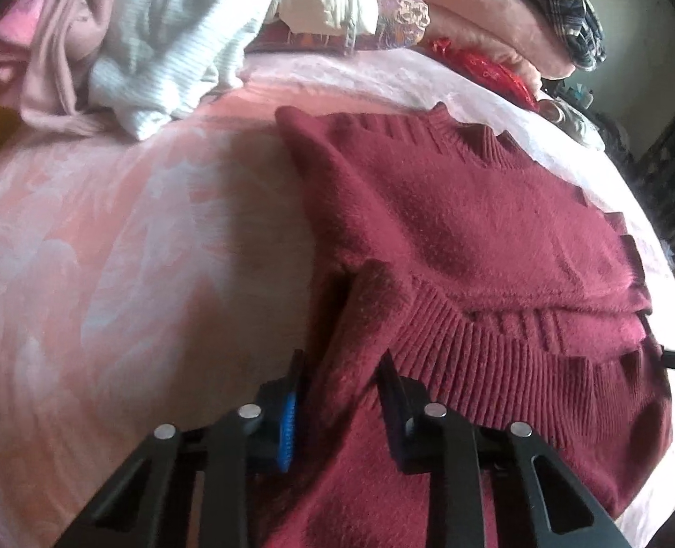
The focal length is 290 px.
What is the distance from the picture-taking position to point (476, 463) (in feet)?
0.169

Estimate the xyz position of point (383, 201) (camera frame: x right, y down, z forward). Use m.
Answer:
(0.030, -0.047, 0.182)

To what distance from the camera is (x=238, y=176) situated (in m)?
0.203

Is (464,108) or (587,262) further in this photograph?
(464,108)

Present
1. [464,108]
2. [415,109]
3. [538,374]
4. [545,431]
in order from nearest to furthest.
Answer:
[545,431] < [538,374] < [415,109] < [464,108]

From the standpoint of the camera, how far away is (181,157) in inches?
8.29

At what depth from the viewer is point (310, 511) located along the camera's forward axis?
0.087m

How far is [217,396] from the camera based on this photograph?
0.125 meters

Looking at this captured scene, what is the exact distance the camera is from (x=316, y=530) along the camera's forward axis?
8.5cm

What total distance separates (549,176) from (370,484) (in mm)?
393

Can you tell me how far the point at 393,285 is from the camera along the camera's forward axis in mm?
119

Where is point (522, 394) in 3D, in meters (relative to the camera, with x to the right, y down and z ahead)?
(0.110, 0.071, 0.134)

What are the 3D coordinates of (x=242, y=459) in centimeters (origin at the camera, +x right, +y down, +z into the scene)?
(-2.3, 4.4, 5.6)

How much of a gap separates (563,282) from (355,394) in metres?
0.200

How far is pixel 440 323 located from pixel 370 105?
0.266 meters

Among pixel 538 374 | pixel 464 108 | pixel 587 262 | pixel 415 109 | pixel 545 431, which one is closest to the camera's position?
pixel 545 431

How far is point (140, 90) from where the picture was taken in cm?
17.9

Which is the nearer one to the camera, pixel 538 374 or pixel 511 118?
pixel 538 374

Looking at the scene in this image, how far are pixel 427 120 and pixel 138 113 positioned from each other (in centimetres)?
30.3

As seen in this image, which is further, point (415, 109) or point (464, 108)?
point (464, 108)

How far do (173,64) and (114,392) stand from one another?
261 millimetres

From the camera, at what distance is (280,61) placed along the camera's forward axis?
1.113 feet

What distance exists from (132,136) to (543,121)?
767 mm
